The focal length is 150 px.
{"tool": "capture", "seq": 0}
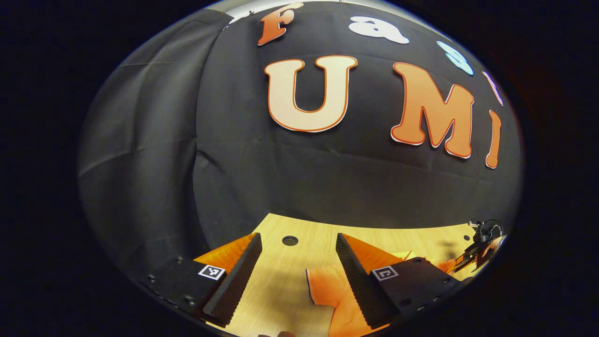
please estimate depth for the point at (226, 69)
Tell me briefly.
Its depth is about 38.9 cm.

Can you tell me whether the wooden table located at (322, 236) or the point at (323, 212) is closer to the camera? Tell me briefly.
That's the wooden table located at (322, 236).

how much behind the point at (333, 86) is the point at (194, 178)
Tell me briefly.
11.9 cm, approximately.

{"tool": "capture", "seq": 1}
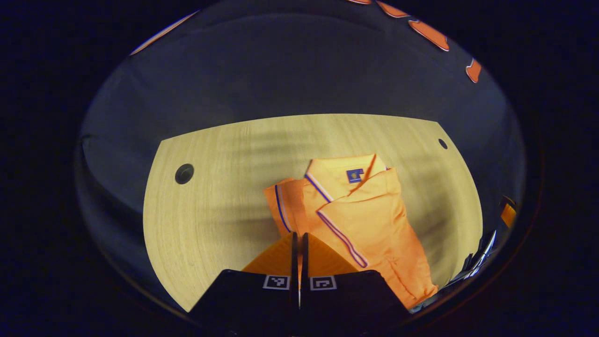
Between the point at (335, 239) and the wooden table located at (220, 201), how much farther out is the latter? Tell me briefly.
Roughly 3.4 cm farther from the camera.

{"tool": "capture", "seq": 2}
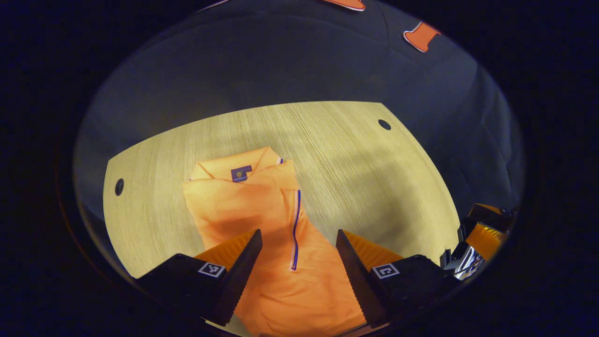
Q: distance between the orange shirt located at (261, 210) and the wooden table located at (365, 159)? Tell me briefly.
I get 27.6 cm.

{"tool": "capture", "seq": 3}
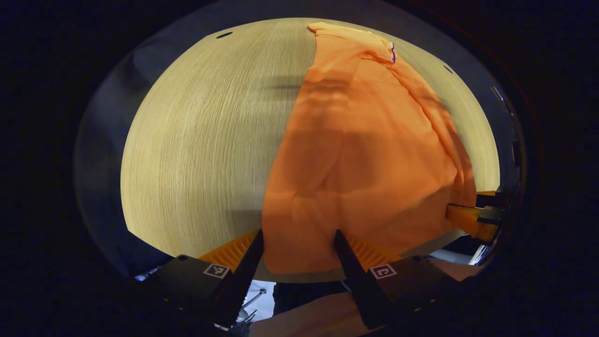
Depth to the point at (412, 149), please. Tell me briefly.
That's 14.5 cm.

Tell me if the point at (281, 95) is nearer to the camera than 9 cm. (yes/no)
No.

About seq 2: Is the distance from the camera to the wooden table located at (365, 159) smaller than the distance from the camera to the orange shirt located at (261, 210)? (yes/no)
No.

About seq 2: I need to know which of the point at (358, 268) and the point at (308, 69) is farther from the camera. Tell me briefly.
The farther one is the point at (308, 69).

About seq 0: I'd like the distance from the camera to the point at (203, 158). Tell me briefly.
I'd say 48.5 cm.

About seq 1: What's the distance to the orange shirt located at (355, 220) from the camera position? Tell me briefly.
Roughly 22.4 cm.

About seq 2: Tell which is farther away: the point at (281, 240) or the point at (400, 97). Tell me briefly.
The point at (400, 97) is deeper.

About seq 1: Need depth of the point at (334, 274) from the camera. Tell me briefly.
That's 7.2 cm.

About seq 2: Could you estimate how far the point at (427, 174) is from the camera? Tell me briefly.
About 36.6 cm from the camera.

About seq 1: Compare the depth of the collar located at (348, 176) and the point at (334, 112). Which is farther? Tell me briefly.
the point at (334, 112)

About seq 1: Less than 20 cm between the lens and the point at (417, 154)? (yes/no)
No.

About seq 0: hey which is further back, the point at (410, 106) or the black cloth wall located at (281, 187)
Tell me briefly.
The black cloth wall located at (281, 187) is farther.

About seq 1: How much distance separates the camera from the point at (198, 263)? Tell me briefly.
It's roughly 17.7 cm from the lens.

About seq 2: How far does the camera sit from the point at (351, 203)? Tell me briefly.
Depth: 28.1 cm.

